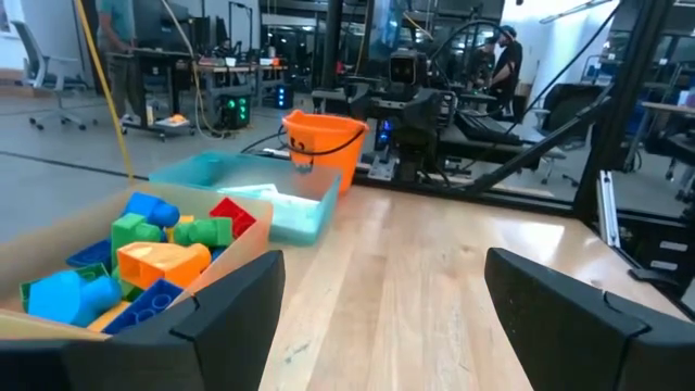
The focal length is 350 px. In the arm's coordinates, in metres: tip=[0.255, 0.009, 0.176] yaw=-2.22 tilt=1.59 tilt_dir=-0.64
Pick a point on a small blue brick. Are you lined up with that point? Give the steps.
Small blue brick: at (155, 299)
Going straight down, the gripper lands: below the picture
Gap right in the picture ≈ -0.149 m
Gap up in the picture ≈ 0.134 m
Picture right, in the arm's axes = (cos(yaw), sin(yaw)) = (cos(-2.22), sin(-2.22)) = (-0.605, -0.797)
Picture up, in the arm's axes = (-sin(yaw), cos(yaw)) = (0.797, -0.605)
Move = gap right · picture right + gap up · picture up = -0.149 · (-0.605, -0.797) + 0.134 · (0.797, -0.605) = (0.197, 0.038) m
New position = tip + move = (0.255, 0.009) + (0.197, 0.038) = (0.452, 0.047) m
Distance to move = √(0.197² + 0.038²) = 0.201 m
Lined up (within 0.02 m)? 0.201 ≥ 0.02, so no
